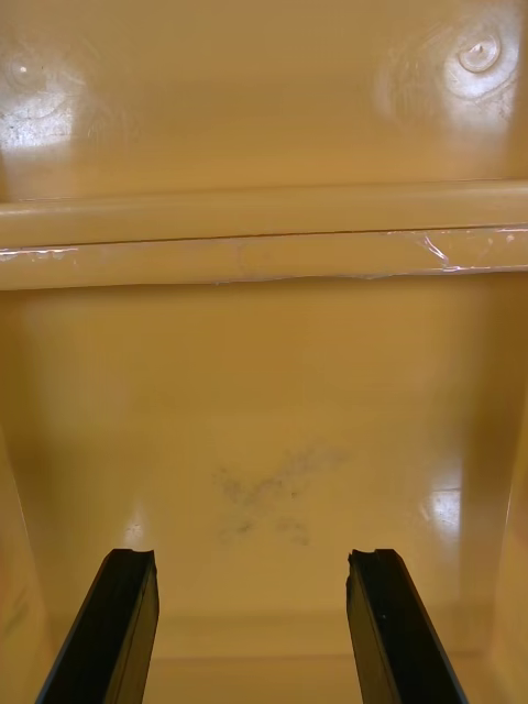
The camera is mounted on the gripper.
Q: What distance separates the bin near (x=264, y=219) from the camera (centimetres)? Leave out the unit.
A: 15.4
Q: What distance separates the spot at (x=99, y=237) from the camera (centimetres)? Leave out the unit.
A: 15.7
Q: What distance separates the spot at (x=374, y=385) from the camera (centimetres)? Leave out the unit.
A: 24.1
Q: What distance separates the spot at (x=286, y=402) from the camera (centimetres)? Leave out the unit.
A: 24.4
Q: What distance separates the spot at (x=307, y=266) from the camera (centimetres)? Leave out the unit.
A: 15.8
Q: What distance separates the spot at (x=436, y=156) from the camera (centimetres)? Leave out the unit.
A: 20.7
Q: Is the spot at (x=28, y=160) more distant from the camera than 50cm?
A: no
Q: What's the distance from my viewpoint to the spot at (x=425, y=235) (centimetres)? Leave out the unit.
A: 15.4
